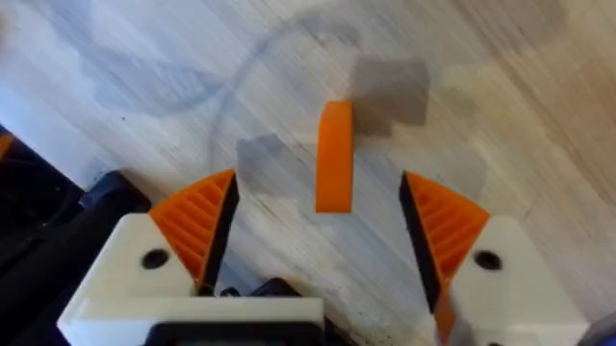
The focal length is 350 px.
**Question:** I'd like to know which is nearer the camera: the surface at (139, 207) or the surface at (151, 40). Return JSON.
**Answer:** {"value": "surface at (151, 40)"}

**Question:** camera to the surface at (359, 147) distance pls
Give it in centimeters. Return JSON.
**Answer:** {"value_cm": 26.5}

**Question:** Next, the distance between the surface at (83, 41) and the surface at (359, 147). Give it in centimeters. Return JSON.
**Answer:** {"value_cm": 21.7}

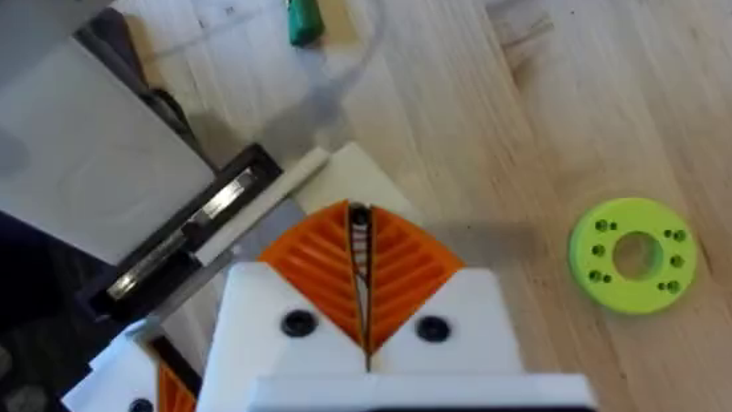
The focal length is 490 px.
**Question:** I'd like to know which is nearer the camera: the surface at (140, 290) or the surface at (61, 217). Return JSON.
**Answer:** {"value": "surface at (61, 217)"}

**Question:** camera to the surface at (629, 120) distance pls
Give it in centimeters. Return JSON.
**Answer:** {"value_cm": 39.1}

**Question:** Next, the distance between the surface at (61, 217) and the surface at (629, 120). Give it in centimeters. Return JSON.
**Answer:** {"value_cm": 39.4}

